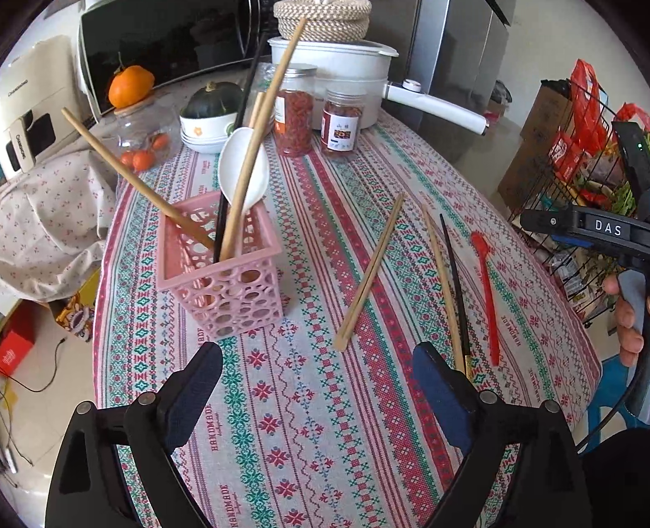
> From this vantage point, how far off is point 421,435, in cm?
16.8 centimetres.
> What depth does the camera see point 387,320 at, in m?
0.233 metres.
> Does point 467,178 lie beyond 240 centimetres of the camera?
Nope.
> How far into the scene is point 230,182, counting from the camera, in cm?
15.8 centimetres.
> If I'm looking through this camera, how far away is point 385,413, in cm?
18.1 centimetres.
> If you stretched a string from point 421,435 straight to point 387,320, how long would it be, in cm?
11.4 centimetres.
